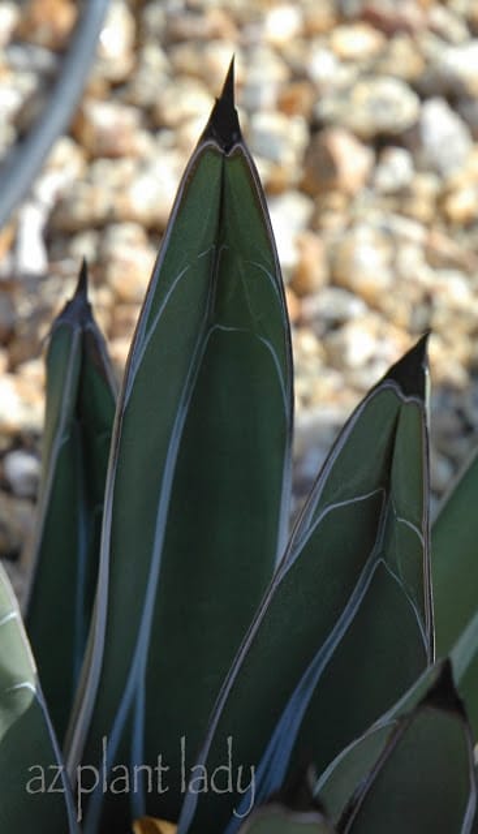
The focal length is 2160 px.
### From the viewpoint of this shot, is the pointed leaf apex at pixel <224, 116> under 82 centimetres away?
yep

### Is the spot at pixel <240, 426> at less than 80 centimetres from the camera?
yep

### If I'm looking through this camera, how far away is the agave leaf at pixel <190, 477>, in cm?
45.4 centimetres

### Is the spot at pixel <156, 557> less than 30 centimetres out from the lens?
nope

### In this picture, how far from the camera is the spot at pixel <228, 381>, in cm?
45.1 centimetres

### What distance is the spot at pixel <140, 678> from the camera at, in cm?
45.9 centimetres

